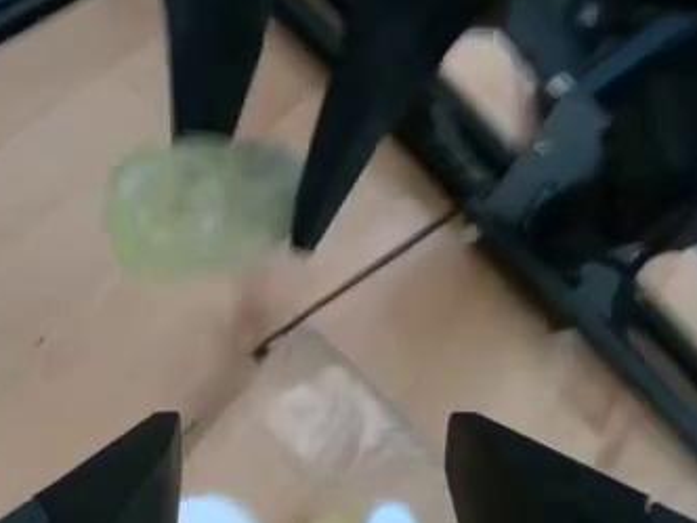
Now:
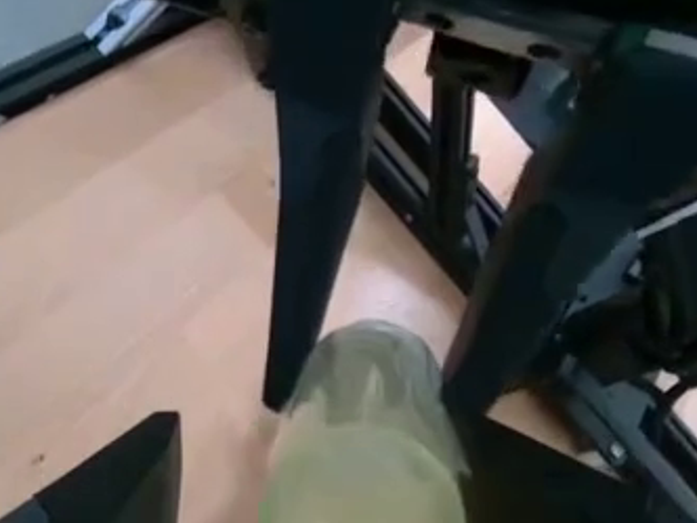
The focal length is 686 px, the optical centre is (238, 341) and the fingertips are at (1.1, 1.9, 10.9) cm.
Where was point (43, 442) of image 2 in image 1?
[42, 328]
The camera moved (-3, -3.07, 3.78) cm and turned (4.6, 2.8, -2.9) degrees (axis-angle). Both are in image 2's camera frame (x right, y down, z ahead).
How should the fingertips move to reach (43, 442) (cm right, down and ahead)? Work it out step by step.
In image 1: (42, 328)
Lens distortion: small
Corrected for the turn = (42, 328) rotated by (-4.6, -2.8, 2.9) degrees = (4, 372)
Disparity in y = 372 − 442 = -70 px
Pixels from centre = 372 − 341 = 31 px
Depth = (focal length × move down − pixels from centre × move ahead) / disparity = (686 × (-3.07) − 31 × 3.78) / (-70) = (-2106.02 − 117.18) / (-70) = -2223.2 / (-70) = 31.8 cm
Right of the camera = (x − centre x) × depth / focal length = (43 − 238) × 31.8 / 686 = -9.0 cm
Down from the camera = (y − centre y) × depth / focal length = (442 − 341) × 31.8 / 686 = 4.7 cm
From the fingertips = (right, down, depth) − fingertips = (-9.0, 4.7, 31.8) − (1.1, 1.9, 10.9) = (-10.1, 2.8, 20.9) cm
Between the fingers? no
